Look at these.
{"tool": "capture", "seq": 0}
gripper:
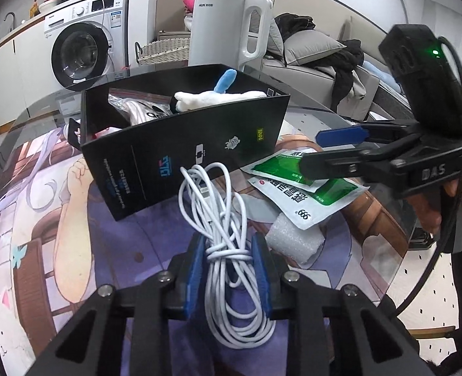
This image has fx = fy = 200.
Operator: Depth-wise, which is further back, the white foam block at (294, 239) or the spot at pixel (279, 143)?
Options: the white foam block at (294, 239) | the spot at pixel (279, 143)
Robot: the spot at pixel (279, 143)
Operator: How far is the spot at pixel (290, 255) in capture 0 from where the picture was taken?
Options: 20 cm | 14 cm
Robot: 14 cm
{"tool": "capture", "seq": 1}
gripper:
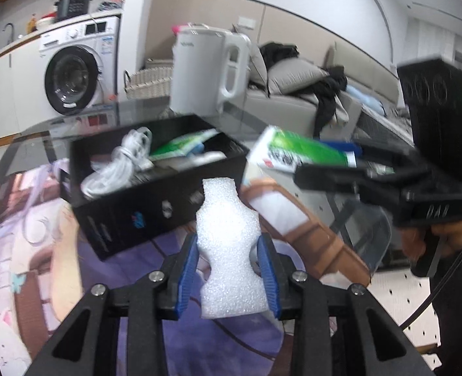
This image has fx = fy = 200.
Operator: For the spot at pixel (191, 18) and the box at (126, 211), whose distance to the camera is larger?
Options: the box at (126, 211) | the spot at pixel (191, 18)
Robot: the spot at pixel (191, 18)
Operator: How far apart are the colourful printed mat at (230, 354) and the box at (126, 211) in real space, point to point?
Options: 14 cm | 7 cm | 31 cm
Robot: 14 cm
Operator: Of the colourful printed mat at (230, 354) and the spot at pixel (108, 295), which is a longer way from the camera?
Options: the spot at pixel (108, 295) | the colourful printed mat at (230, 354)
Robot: the colourful printed mat at (230, 354)
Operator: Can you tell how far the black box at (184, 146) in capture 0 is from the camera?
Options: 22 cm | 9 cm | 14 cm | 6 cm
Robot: 14 cm
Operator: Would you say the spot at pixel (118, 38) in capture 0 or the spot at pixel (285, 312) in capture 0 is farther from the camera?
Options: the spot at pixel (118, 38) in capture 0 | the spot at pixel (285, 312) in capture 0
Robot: the spot at pixel (118, 38) in capture 0
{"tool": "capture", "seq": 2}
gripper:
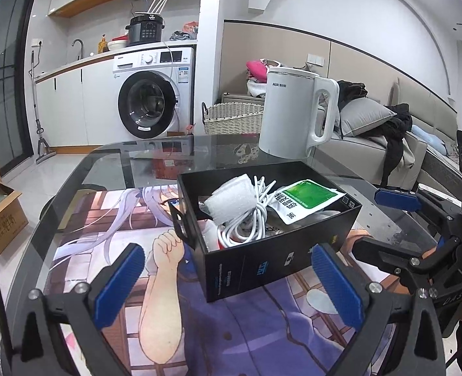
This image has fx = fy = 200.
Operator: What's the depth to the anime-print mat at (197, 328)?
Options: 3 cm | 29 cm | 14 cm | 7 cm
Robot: 14 cm
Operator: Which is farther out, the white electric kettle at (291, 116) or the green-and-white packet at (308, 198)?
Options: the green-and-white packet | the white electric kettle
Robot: the white electric kettle
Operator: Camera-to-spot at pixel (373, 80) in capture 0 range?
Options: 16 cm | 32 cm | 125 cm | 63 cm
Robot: 125 cm
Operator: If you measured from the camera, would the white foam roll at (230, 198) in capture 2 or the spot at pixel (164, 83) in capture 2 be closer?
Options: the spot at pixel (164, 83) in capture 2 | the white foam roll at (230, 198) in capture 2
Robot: the white foam roll at (230, 198) in capture 2
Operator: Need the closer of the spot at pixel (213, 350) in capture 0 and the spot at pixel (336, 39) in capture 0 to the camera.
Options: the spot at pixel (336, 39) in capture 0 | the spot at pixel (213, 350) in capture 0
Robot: the spot at pixel (213, 350) in capture 0
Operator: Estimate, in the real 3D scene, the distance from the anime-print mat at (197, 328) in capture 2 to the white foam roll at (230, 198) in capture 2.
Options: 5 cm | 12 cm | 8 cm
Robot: 12 cm
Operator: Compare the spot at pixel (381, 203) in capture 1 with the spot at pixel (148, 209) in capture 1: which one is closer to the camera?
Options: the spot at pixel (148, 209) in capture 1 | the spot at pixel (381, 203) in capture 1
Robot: the spot at pixel (381, 203) in capture 1
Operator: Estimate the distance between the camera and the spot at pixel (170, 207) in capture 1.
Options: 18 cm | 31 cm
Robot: 18 cm
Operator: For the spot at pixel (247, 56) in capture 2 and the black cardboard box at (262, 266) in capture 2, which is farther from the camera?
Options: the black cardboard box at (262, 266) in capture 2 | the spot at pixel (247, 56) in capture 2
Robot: the spot at pixel (247, 56) in capture 2
